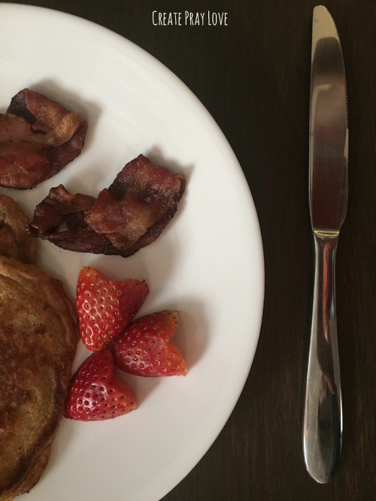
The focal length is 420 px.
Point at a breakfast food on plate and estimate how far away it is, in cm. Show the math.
Pixel: (113, 212)
Edges: (30, 233), (183, 191)
Size in pixels = sqrt((183 - 30)^2 + (233 - 191)^2) = 159 px
True size: about 7.6 cm
Depth = focal length * true size / size in pixels = 420 * 7.6 / 159 = 20.1 cm
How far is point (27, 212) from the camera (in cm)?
21.1
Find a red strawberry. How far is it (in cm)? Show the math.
Pixel: (106, 306)
Edges: (86, 347), (119, 280)
Size in pixels = sqrt((119 - 86)^2 + (347 - 280)^2) = 75 px
True size: about 3.5 cm
Depth = focal length * true size / size in pixels = 420 * 3.5 / 75 = 19.6 cm
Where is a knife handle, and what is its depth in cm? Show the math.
Pixel: (323, 371)
Edges: (321, 481), (325, 236)
Size in pixels = sqrt((325 - 321)^2 + (481 - 236)^2) = 245 px
True size: about 12.0 cm
Depth = focal length * true size / size in pixels = 420 * 12.0 / 245 = 20.6 cm
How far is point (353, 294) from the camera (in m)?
0.215
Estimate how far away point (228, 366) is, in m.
0.189
